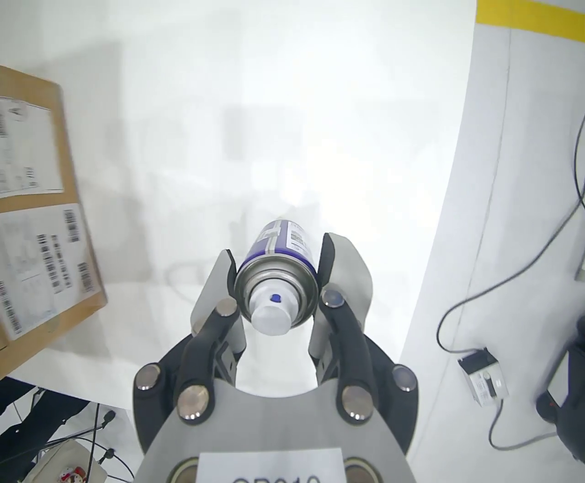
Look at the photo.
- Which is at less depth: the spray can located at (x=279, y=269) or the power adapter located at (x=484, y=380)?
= spray can
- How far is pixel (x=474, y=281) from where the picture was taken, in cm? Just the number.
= 75.5
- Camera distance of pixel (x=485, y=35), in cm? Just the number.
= 55.0
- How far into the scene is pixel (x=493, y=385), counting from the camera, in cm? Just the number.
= 82.6
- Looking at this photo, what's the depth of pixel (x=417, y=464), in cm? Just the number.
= 110.7
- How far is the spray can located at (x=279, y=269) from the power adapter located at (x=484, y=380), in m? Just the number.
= 1.211
